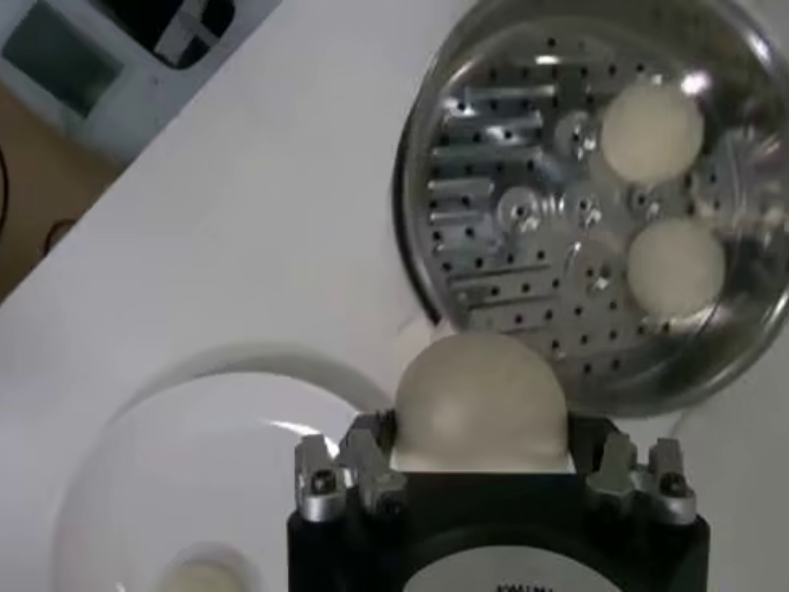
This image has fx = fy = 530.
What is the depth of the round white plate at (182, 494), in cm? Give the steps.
True size ≈ 17.3 cm
Edges: (204, 378), (204, 559)
Apparent size = 559 − 378 = 181 px
Distance from the camera = focal length × true size ÷ apparent size = 530 × 17.3 ÷ 181 = 50.7 cm
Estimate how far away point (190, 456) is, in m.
0.48
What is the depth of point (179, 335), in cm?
48.7
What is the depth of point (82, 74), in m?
0.92
